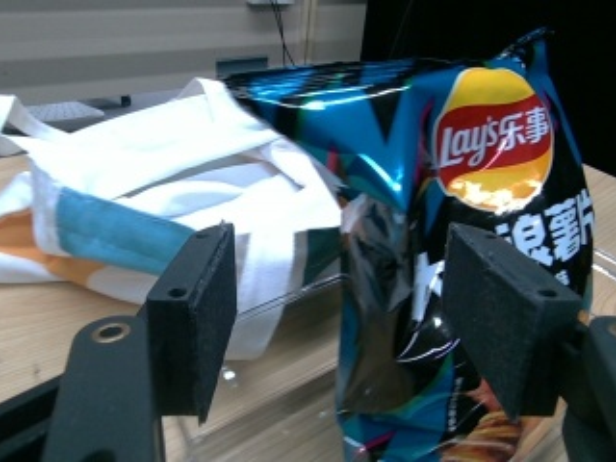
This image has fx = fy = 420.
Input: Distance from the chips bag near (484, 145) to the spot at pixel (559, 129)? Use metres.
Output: Roughly 0.044 metres in a straight line.
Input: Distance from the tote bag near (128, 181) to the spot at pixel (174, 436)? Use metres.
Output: Roughly 0.218 metres in a straight line.
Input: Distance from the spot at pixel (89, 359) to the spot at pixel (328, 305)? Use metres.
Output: Roughly 0.251 metres in a straight line.
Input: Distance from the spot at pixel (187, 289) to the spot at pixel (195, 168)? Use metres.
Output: Roughly 0.324 metres in a straight line.
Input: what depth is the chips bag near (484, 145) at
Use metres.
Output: Depth: 0.162 metres.
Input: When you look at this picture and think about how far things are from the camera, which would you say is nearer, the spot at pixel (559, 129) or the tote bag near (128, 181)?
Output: I'd say the spot at pixel (559, 129).
